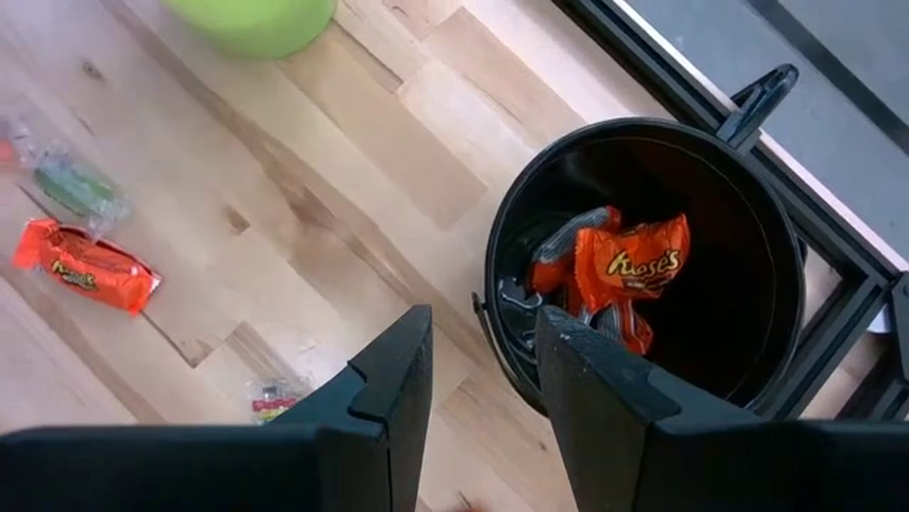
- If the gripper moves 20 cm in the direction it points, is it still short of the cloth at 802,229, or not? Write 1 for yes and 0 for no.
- Cloth not visible.
- Where in the image do you see a black cup, and how far from the camera (in cm)?
- 489,285, 19.4 cm
